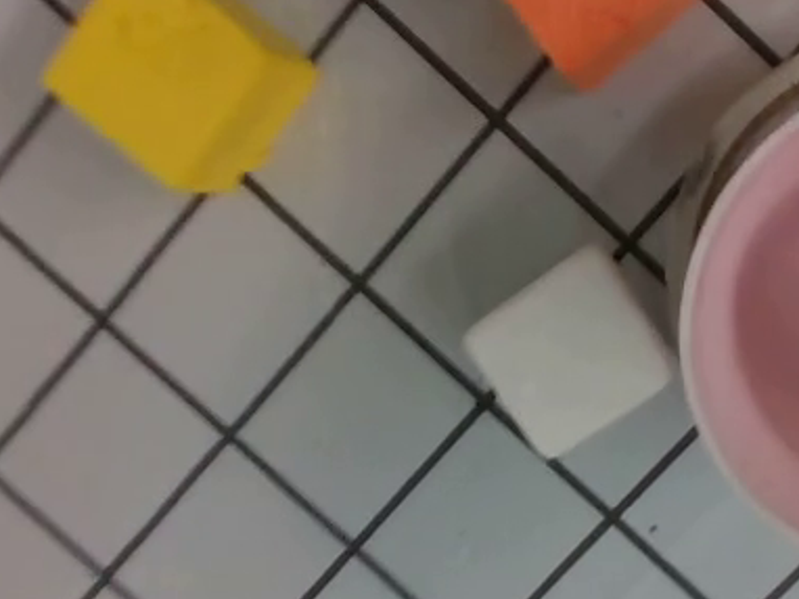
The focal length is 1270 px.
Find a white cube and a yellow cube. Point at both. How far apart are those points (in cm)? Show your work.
White cube: at (567, 348), depth: about 26.3 cm
Yellow cube: at (183, 72), depth: about 25.7 cm
Offset across the image: about 9.5 cm
Depth offset = 26.3 - 25.7 = 0.6 cm
Straight-line distance = sqrt(offset across the image^2 + depth offset^2) = sqrt(9.5^2 + 0.6^2) = 9.5 cm
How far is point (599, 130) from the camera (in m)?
0.284
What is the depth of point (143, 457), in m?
0.309
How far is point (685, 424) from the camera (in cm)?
29.1
